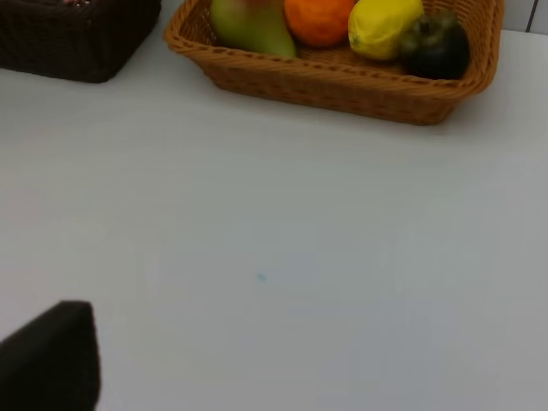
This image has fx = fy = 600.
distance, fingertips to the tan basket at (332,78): 40 cm
